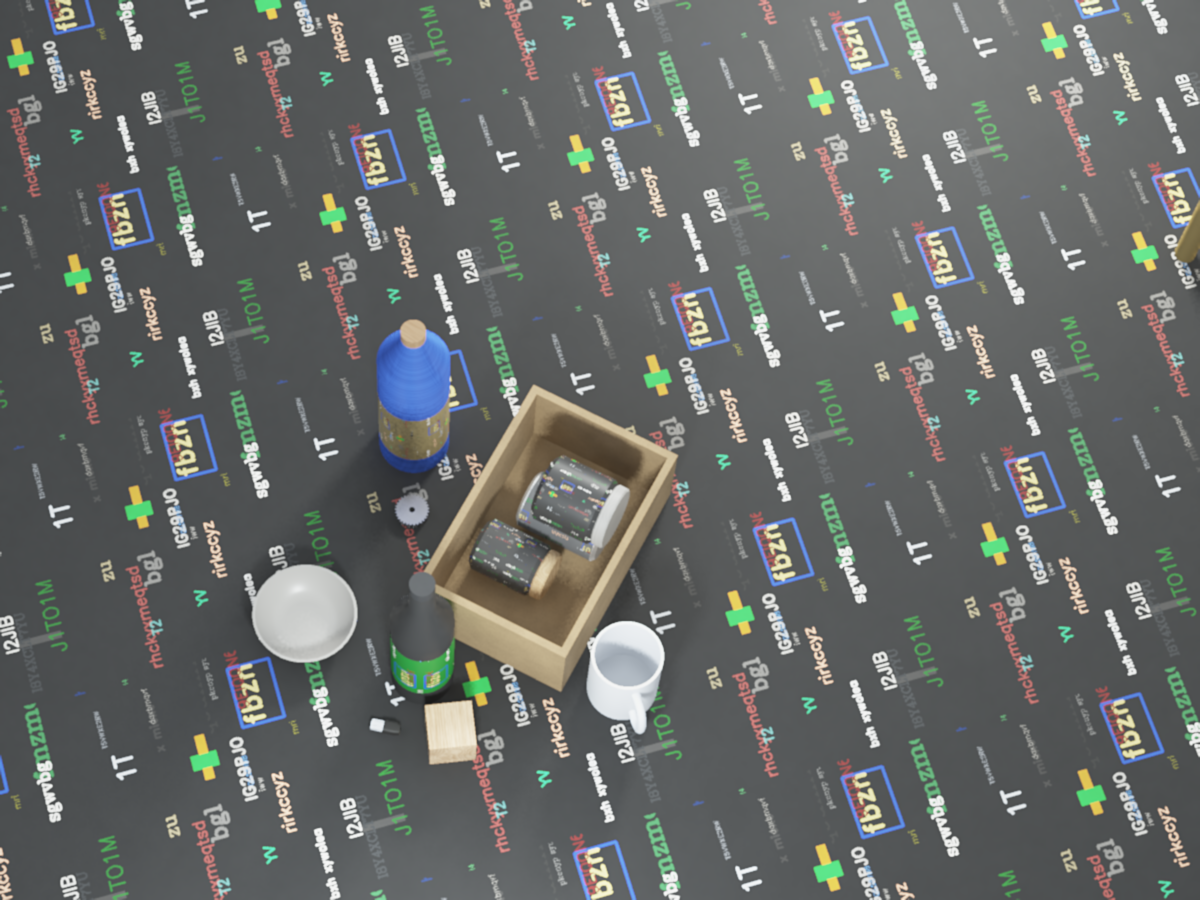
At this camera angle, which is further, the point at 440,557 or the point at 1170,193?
the point at 1170,193

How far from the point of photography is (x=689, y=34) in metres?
3.938

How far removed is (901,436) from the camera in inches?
145.88

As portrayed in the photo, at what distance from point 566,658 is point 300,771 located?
1.152 feet

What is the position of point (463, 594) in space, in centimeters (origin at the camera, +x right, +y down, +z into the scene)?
(-16.9, 17.9, 357.9)

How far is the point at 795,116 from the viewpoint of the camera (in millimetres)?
3893

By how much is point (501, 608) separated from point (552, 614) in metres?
0.064

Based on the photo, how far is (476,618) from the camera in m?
3.461

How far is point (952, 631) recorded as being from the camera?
11.805 feet

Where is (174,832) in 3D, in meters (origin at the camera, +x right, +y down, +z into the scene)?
(-0.506, 0.455, 3.437)

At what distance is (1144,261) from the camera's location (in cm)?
383.1

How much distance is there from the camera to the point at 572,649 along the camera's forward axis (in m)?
3.455

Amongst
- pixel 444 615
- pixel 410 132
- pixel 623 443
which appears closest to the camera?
pixel 444 615

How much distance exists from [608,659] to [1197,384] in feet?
2.840

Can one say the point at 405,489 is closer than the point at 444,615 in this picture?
No

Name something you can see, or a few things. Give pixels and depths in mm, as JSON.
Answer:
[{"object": "plug", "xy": [386, 727], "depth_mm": 3492}, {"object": "bottle", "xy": [422, 642], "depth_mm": 3342}]

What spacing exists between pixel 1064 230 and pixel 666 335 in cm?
56.0

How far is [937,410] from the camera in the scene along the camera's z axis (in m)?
3.723
